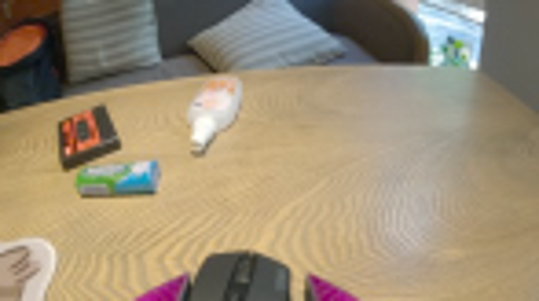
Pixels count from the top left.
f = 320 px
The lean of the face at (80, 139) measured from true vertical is 89°.
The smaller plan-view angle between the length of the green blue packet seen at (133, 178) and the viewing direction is 83°.
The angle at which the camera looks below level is 35°.
